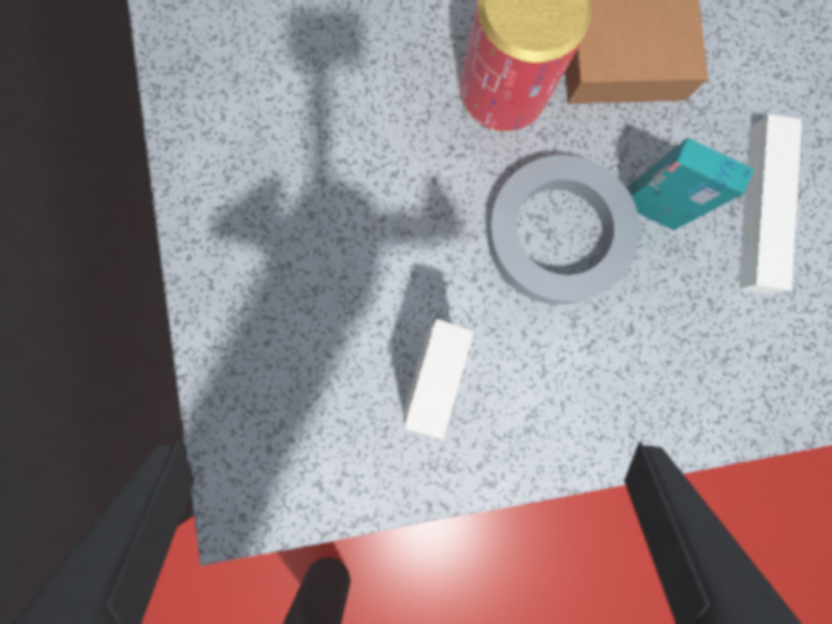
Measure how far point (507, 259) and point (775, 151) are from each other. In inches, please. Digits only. 9.3
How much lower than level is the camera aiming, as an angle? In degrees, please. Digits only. 83
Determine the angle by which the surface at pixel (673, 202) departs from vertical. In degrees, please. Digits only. 0
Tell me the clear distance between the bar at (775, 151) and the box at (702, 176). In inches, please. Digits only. 2.1
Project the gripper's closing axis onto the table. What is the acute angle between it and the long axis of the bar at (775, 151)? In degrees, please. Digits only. 82
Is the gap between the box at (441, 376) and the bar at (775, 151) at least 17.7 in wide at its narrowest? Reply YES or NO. NO.
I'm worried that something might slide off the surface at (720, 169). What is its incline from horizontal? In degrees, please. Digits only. 1
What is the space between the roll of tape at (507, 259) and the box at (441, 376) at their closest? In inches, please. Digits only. 2.5
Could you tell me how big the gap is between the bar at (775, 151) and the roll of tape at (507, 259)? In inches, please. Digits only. 3.8
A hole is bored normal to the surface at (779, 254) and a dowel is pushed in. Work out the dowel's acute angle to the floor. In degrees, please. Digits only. 90
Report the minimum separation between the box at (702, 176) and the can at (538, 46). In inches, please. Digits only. 3.7
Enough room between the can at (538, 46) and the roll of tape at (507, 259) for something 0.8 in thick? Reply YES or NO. YES.
